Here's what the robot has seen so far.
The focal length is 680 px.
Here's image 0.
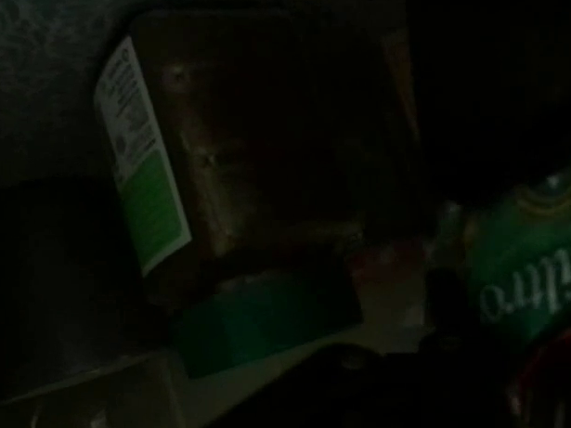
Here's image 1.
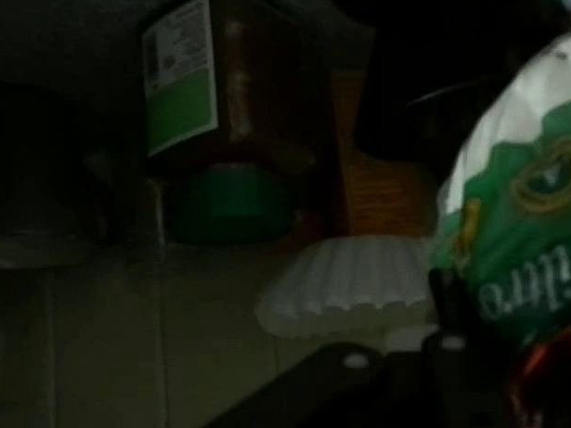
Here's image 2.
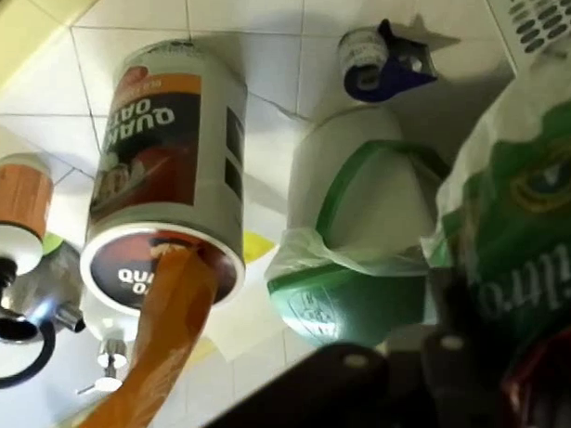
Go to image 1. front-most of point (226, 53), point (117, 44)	point (226, 53)
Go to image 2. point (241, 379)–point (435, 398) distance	1060 mm
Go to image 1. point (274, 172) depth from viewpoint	341 mm
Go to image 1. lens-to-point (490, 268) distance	132 mm
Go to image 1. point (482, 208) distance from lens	138 mm
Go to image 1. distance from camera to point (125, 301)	532 mm
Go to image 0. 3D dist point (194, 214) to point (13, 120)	112 mm
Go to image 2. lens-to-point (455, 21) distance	686 mm
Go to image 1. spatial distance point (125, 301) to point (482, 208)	431 mm
